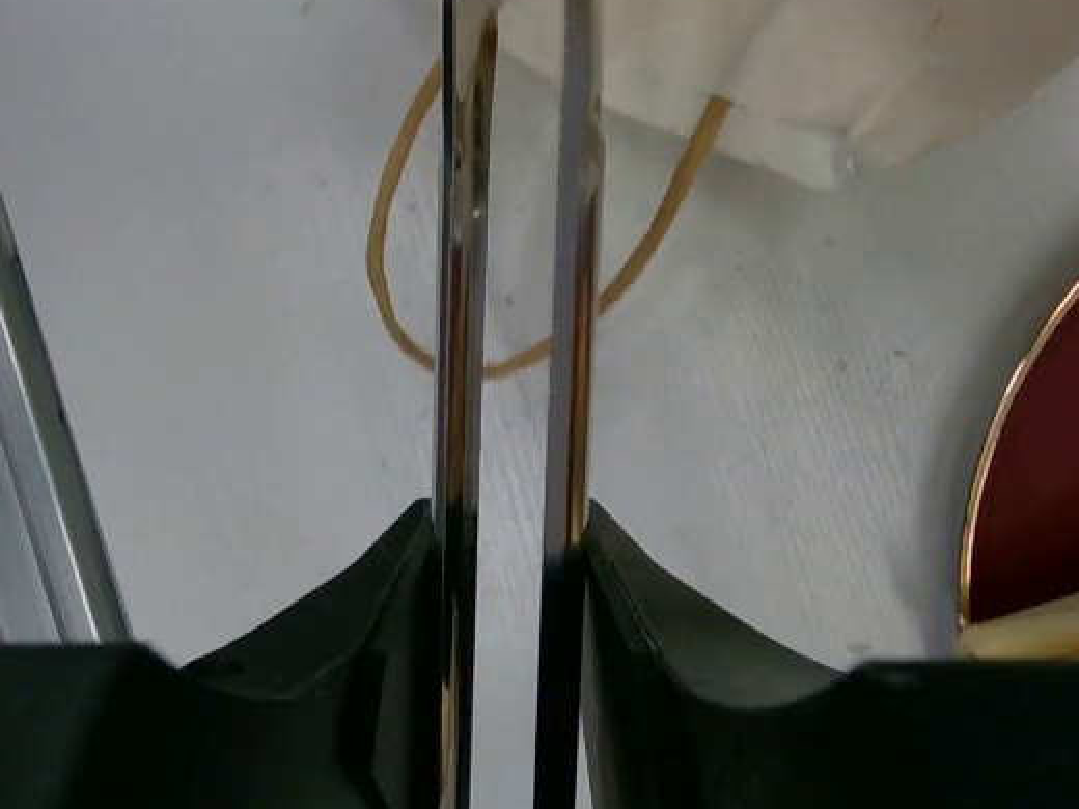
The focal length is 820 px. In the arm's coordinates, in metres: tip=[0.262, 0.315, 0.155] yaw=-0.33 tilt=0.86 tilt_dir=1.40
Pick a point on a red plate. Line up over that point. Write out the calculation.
Red plate: pixel (1063, 519)
Spot straight below the gripper: (581, 433)
Offset right in the image ≈ 0.155 m
Offset up in the image ≈ -0.025 m
Image right, in the arm's axes = (cos(yaw), sin(yaw)) = (cos(-0.33), sin(-0.33)) = (0.946, -0.324)
Image up, in the arm's axes = (-sin(yaw), cos(yaw)) = (0.324, 0.946)
Move = offset right · image right + offset up · image up = 0.155 · (0.946, -0.324) + (-0.025) · (0.324, 0.946) = (0.139, -0.074) m
New position = tip + move = (0.262, 0.315) + (0.139, -0.074) = (0.401, 0.241) m
Length of the move = √(0.139² + (-0.074)²) = 0.157 m
Already lined up (within 0.02 m)? 0.157 ≥ 0.02, so no
